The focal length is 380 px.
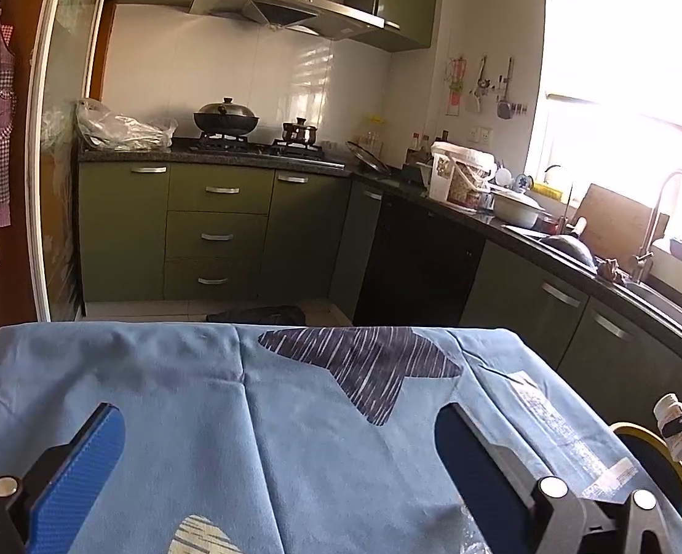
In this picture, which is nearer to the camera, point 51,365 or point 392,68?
point 51,365

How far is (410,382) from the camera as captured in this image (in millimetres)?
372

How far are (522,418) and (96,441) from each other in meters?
0.40

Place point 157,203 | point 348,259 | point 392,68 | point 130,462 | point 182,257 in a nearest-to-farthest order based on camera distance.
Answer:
point 130,462
point 157,203
point 182,257
point 348,259
point 392,68

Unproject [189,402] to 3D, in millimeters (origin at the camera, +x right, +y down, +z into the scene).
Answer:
(-121, 102, 277)

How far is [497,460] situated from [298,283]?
6.155 ft

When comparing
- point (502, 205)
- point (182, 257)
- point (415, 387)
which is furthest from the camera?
point (182, 257)

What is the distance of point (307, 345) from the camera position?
36.6cm

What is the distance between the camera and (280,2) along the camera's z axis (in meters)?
1.47

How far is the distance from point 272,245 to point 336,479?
1.60 metres

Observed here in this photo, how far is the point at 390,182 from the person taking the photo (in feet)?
5.29

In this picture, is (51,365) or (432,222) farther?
(432,222)

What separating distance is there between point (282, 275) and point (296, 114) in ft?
3.22

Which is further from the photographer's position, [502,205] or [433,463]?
[502,205]

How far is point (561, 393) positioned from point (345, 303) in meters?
1.50

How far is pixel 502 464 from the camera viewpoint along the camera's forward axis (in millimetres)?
78

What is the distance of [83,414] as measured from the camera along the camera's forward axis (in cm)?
22.6

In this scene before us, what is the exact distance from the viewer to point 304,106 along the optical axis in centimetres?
209.2

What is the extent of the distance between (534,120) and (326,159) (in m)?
1.08

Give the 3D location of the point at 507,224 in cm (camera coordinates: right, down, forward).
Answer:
(58.9, -18.7, 123.2)

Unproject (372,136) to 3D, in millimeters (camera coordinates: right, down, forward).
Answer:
(226, -898, 2308)

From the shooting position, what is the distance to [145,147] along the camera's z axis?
1.42 metres

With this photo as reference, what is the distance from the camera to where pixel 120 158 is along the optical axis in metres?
1.30
